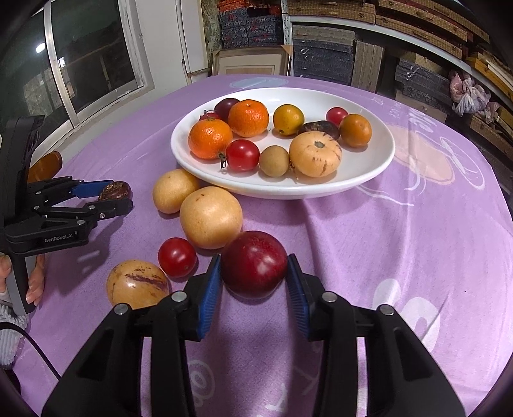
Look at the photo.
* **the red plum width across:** 4.1 centimeters
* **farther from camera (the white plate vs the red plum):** the white plate
